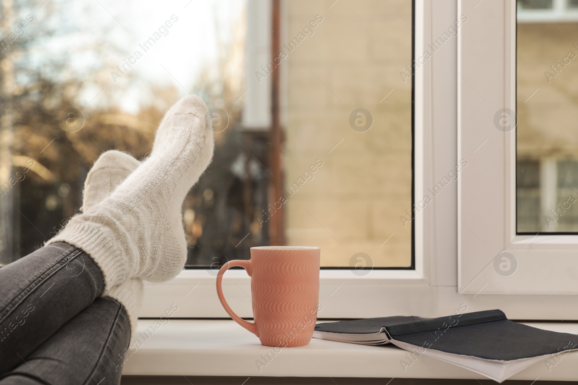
Going straight from the mug handle at pixel (222, 297) to the dark notebook cover at pixel (363, 325) covers 174 millimetres.
Measured from the camera, the dark notebook cover at pixel (363, 325) is 684 millimetres away.
As far as I can tell, the mug handle is 635 millimetres from the camera.
From the lens, the surface at (184, 154) is about 822 millimetres away.
Seen from the camera, of the white knitted sock at pixel (149, 203) and the pink ceramic mug the further one is the white knitted sock.
